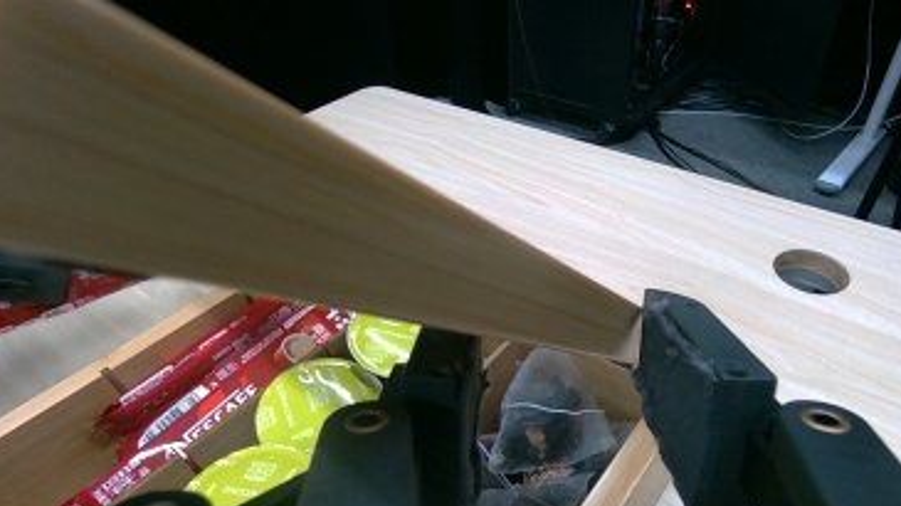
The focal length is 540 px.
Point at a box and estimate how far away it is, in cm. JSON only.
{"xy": [53, 455], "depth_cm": 23.5}
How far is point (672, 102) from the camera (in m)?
2.046
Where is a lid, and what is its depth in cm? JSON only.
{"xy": [322, 386], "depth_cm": 23.1}
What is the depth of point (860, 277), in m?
0.375
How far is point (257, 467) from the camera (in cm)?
19.6
